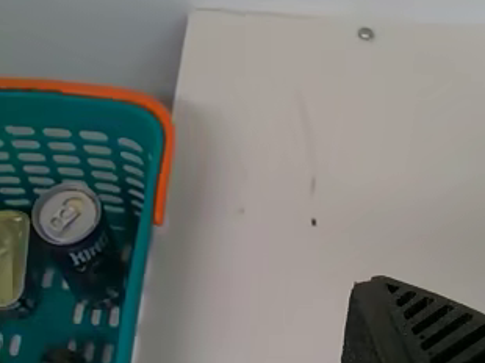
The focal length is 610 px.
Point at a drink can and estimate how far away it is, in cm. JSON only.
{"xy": [68, 216], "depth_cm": 48.2}
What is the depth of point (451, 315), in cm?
10.3
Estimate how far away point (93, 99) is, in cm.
49.5
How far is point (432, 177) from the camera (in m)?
0.505
